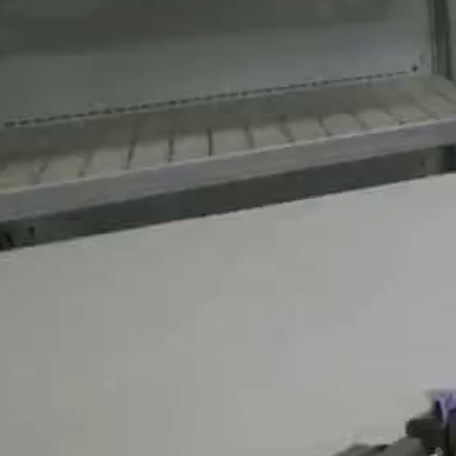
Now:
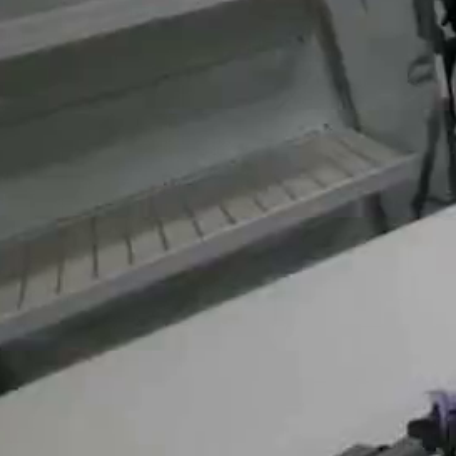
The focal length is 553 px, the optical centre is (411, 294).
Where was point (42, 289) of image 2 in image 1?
[64, 171]
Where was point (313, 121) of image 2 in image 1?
[400, 60]
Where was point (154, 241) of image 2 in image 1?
[200, 145]
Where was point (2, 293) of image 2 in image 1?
[19, 167]
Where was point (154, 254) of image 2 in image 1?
[196, 157]
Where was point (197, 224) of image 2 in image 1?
[251, 137]
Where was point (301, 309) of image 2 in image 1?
[365, 228]
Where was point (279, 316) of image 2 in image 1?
[334, 231]
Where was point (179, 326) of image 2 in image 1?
[200, 221]
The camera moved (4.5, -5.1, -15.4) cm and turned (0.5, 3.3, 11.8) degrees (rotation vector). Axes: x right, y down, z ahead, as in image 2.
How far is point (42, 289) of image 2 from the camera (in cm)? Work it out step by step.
In image 1: (64, 171)
Lens distortion: small
With the camera's turn undone = (64, 171) rotated by (-0.5, -3.3, -11.8) degrees = (0, 251)
Parallax in x = 0 - 42 = -42 px
Pixels from centre = 0 - 411 = -411 px
Depth = (focal length · move right - pixels from centre · move ahead) / parallax = (553 · 4.5 - (-411) · (-15.4)) / (-42) = (2488.5 - 6329.4) / (-42) = -3840.9 / (-42) = 91.5 cm
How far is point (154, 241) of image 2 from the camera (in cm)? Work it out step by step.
In image 1: (200, 145)
Lens distortion: small
With the camera's turn undone = (200, 145) rotated by (-0.5, -3.3, -11.8) degrees = (137, 197)
Parallax in y = 197 - 241 = -44 px
Pixels from centre = 197 - 294 = -97 px
Depth = (focal length · move down - pixels from centre · move ahead) / parallax = (553 · (-5.1) - (-97) · (-15.4)) / (-44) = (-2820.3 - 1493.8) / (-44) = -4314.1 / (-44) = 98.0 cm
